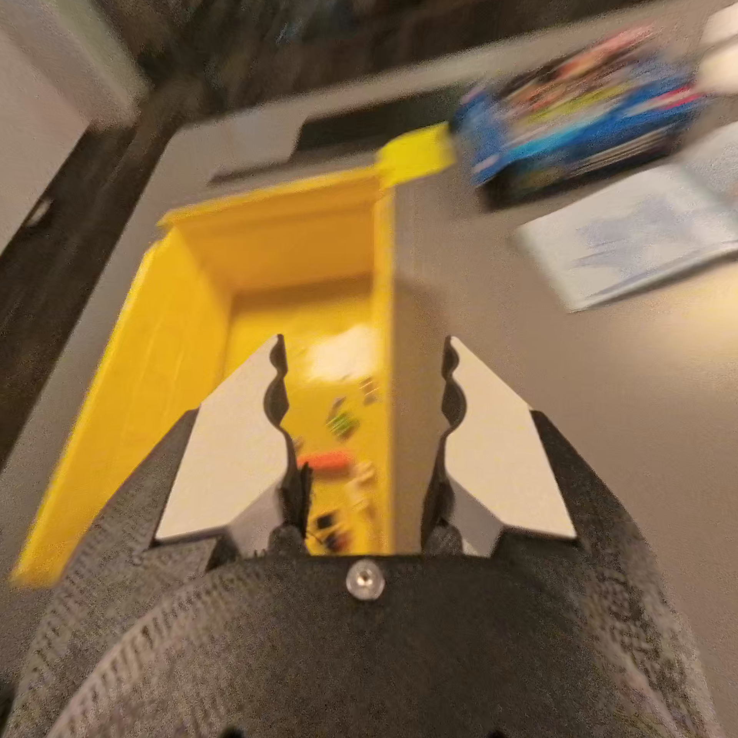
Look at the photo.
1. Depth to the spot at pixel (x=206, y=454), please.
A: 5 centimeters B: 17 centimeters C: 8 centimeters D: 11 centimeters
C
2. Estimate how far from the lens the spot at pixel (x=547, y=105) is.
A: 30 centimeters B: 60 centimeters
A
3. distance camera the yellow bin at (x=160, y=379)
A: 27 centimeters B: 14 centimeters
A
